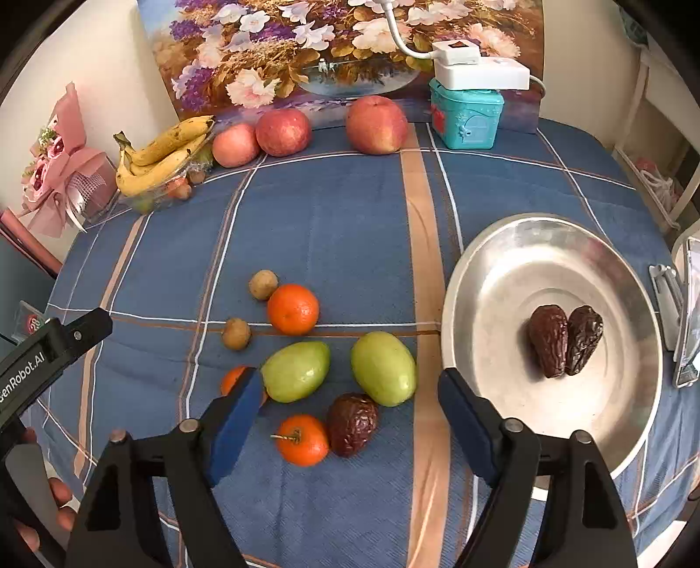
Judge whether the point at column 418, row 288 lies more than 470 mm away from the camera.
nope
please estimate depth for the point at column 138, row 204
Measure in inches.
The camera is 12.6 in from the point at column 138, row 204.
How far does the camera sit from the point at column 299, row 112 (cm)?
The camera is 28.5 cm from the point at column 299, row 112.
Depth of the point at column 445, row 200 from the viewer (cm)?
I'd estimate 23.4 cm.
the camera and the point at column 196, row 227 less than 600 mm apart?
yep
